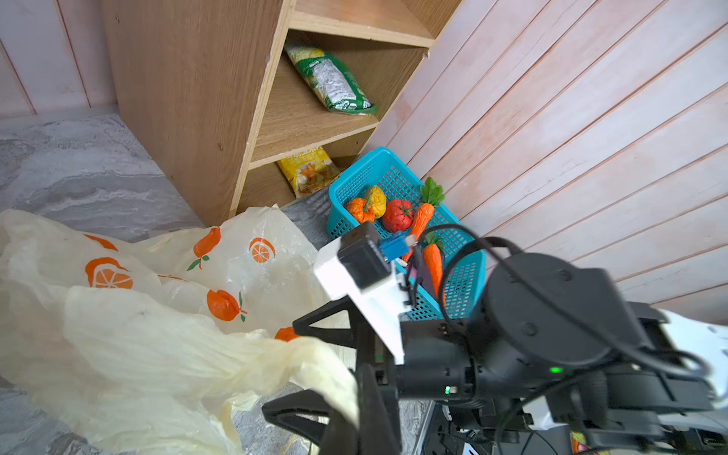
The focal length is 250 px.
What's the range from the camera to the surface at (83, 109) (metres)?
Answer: roughly 0.411 metres
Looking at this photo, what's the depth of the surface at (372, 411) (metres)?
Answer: roughly 0.071 metres
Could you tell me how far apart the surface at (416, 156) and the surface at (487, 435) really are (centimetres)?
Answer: roughly 53.7 centimetres
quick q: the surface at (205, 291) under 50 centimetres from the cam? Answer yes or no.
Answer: yes
